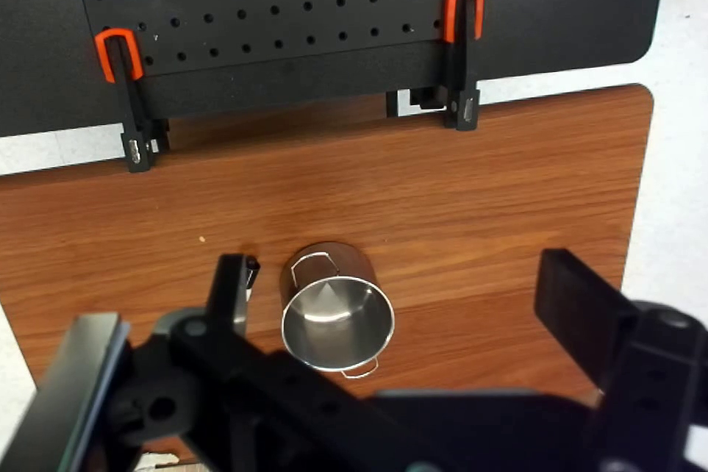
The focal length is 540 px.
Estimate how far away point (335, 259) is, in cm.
45.2
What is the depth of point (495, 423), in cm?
8.9
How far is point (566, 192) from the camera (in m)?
0.494
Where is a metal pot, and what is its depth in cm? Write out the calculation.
Position in the image: (338, 320)
Endpoints: (337, 242), (337, 371)
Size in pixels = 371 - 242 = 129 px
True size ≈ 11.1 cm
Distance = focal length · true size / size in pixels = 540 · 11.1 / 129 = 46.5 cm
